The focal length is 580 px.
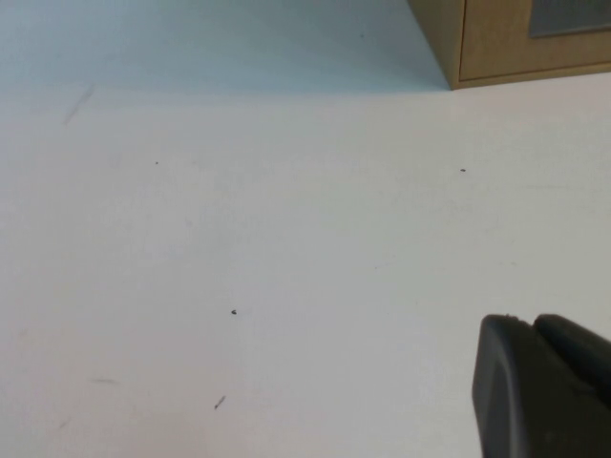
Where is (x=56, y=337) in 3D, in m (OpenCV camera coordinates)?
(-0.109, 0.045, 0.254)

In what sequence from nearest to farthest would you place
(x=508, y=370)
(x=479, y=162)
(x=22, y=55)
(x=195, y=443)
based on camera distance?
1. (x=508, y=370)
2. (x=195, y=443)
3. (x=479, y=162)
4. (x=22, y=55)

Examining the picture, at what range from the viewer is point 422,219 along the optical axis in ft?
0.923

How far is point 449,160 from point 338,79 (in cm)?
10.7

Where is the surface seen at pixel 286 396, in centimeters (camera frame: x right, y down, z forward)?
(-0.8, 6.2, 22.4)

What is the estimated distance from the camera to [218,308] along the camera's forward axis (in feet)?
0.839

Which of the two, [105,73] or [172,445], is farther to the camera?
[105,73]

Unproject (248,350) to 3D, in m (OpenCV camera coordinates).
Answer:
(-0.024, 0.048, 0.240)

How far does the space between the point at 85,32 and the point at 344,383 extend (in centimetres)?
37.7

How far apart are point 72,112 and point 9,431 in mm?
225

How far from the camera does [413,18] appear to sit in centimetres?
42.3

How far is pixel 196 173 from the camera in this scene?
324mm

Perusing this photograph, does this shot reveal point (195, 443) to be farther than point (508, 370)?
Yes

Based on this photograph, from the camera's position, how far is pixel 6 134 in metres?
0.371

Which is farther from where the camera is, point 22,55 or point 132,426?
point 22,55

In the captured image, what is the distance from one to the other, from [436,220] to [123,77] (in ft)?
0.823

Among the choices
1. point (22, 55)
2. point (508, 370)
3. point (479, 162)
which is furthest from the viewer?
point (22, 55)

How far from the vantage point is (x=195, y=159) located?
1.090 ft

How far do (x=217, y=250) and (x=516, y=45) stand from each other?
8.21 inches

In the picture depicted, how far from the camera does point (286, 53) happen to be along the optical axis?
1.341 feet

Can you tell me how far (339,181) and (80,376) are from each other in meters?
0.155

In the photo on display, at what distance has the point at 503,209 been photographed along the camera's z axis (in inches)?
11.06

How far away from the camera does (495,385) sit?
0.332ft
